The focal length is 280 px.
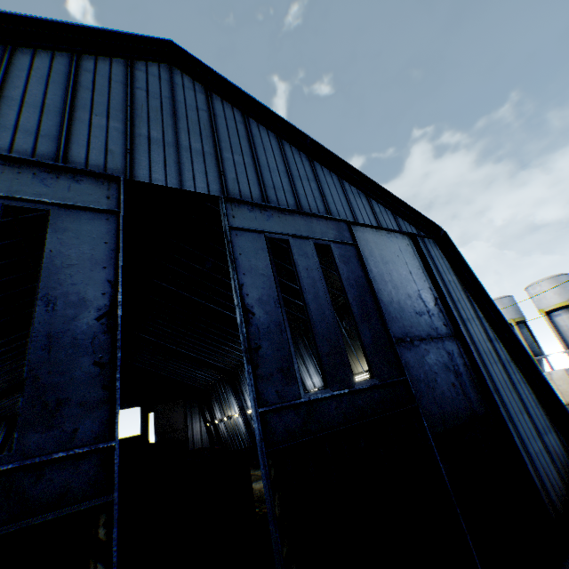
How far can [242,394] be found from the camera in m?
34.1

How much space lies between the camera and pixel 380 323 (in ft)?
27.7

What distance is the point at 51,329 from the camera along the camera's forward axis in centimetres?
462

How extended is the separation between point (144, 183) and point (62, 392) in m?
4.80

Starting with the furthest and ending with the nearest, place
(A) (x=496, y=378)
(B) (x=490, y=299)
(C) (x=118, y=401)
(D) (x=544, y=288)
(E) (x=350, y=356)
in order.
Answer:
(D) (x=544, y=288)
(E) (x=350, y=356)
(B) (x=490, y=299)
(A) (x=496, y=378)
(C) (x=118, y=401)

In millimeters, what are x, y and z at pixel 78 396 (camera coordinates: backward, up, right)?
(-4398, -1725, -3182)

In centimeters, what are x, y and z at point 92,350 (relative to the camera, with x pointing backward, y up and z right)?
(-475, -111, -320)

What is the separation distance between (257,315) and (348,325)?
43.6 ft

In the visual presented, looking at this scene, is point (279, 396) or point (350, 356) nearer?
point (279, 396)

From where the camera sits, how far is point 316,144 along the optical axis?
1127cm

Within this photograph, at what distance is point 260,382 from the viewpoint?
587 cm

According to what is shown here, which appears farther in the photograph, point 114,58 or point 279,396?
point 114,58

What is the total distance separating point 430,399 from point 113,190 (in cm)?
983

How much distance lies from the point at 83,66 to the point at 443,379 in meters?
13.8

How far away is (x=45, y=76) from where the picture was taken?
23.0ft

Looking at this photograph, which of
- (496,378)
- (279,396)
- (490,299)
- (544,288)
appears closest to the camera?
(279,396)

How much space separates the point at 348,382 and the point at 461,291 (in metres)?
8.15

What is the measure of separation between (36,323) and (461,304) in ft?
43.2

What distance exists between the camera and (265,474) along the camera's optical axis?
5102mm

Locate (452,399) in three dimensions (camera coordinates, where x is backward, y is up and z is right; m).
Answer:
(-8.62, -3.49, 5.08)

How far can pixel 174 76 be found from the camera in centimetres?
945

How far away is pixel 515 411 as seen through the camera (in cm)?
991

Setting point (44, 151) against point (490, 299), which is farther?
point (490, 299)
